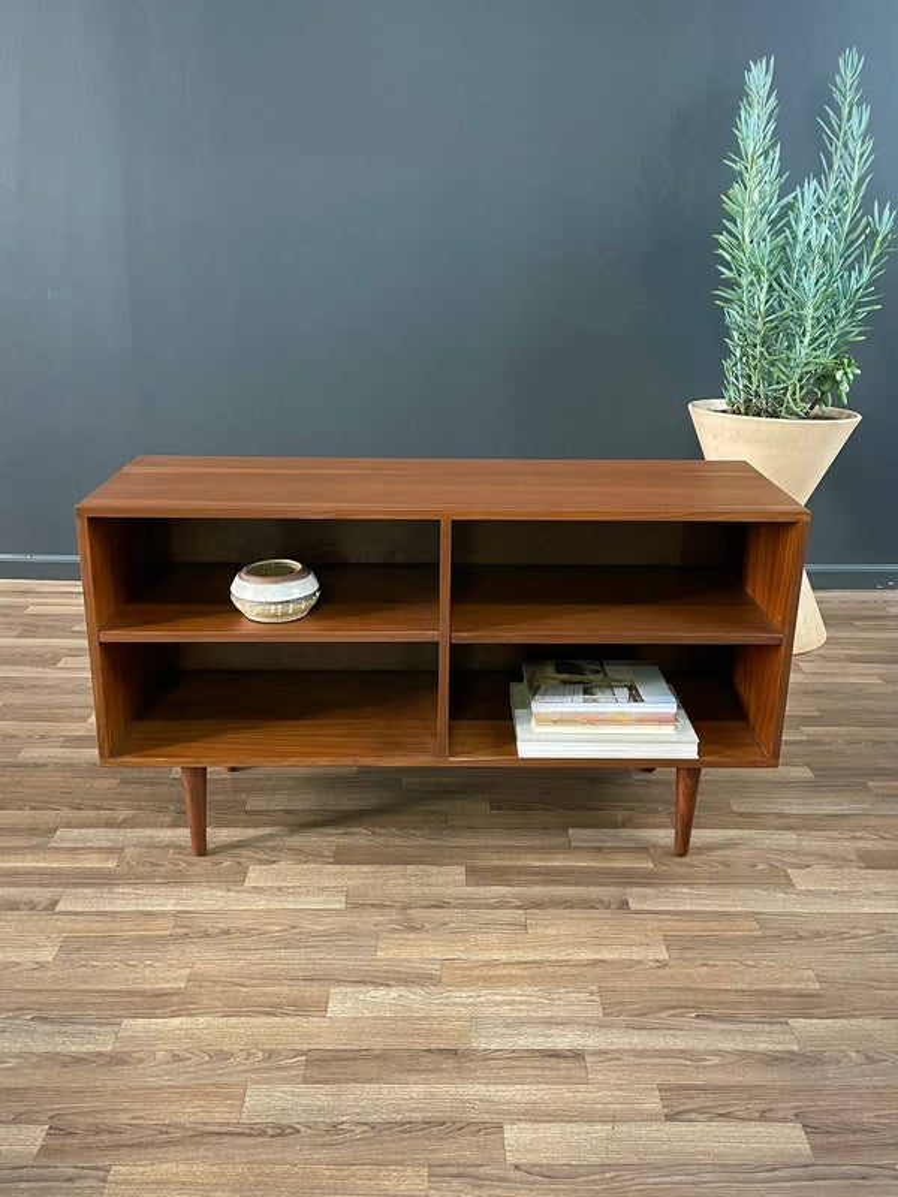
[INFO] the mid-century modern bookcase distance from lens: 8.0 ft
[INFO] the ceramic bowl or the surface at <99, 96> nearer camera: the ceramic bowl
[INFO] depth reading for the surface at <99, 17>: 11.4 ft
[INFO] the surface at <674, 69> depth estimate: 11.4 ft
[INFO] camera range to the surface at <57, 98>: 11.5 ft
